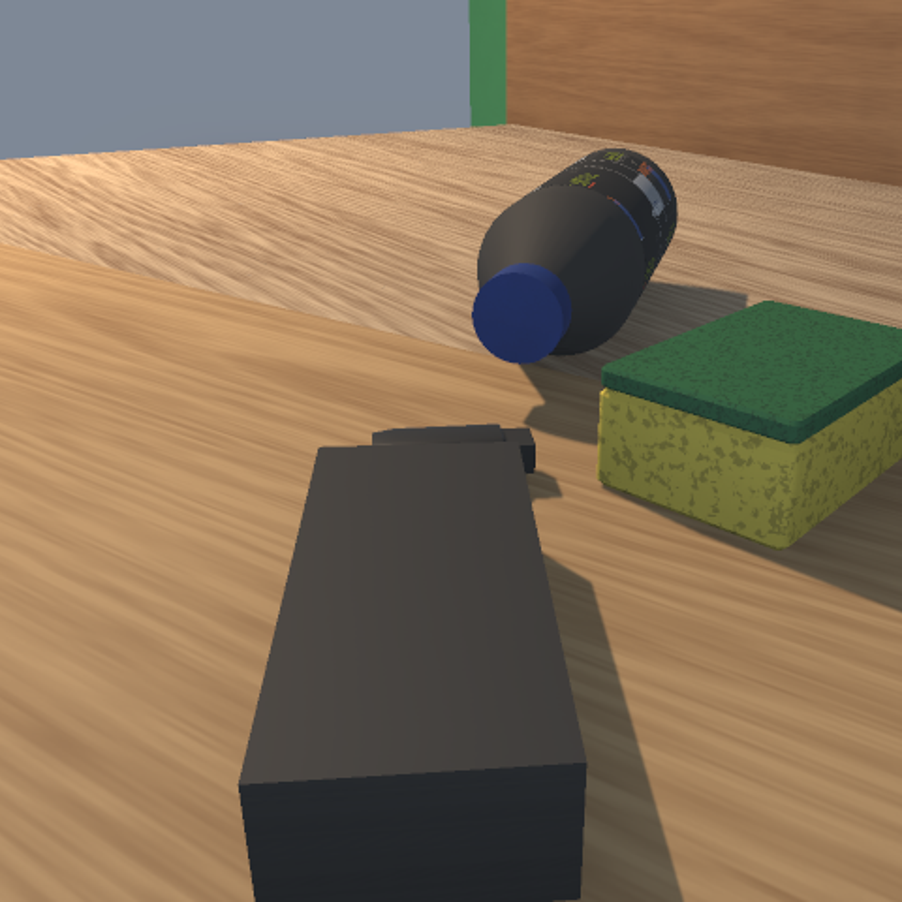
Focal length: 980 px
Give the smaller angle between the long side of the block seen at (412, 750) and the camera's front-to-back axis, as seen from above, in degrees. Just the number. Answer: 1
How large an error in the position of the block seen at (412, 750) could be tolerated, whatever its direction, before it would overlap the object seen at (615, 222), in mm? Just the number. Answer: 84
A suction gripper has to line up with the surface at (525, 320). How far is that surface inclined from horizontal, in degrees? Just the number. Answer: 90
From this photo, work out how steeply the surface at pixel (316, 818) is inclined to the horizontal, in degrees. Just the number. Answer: 90
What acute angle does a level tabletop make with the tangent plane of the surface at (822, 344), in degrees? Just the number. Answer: 0
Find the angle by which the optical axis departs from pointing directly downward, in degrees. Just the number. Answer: 66
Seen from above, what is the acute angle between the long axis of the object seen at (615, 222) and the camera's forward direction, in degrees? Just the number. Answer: 19
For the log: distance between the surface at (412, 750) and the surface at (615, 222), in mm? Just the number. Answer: 247
